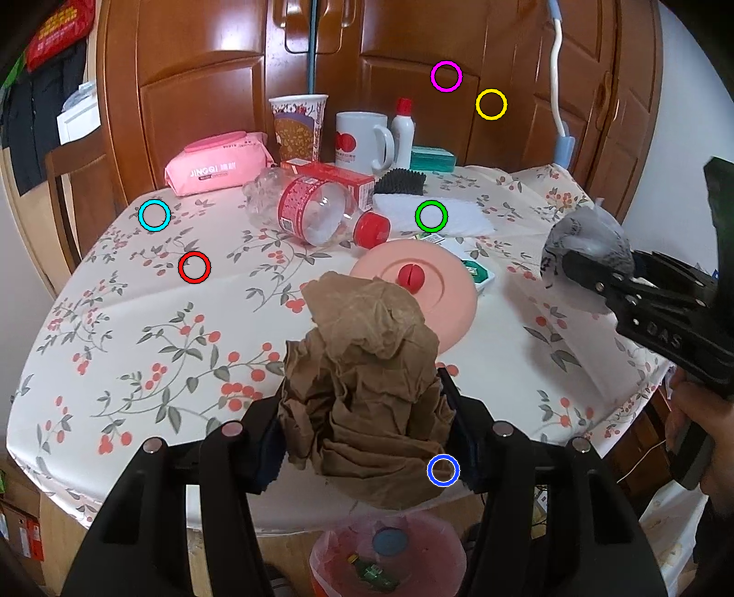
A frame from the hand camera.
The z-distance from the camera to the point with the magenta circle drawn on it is 37.6 cm.
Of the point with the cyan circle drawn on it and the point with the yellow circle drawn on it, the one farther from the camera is the point with the yellow circle drawn on it.
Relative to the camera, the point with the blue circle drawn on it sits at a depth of 7.2 cm.
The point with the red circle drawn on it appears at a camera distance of 23.7 cm.
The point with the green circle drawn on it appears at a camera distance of 28.5 cm.
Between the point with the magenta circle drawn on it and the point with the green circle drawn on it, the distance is 34.6 cm.
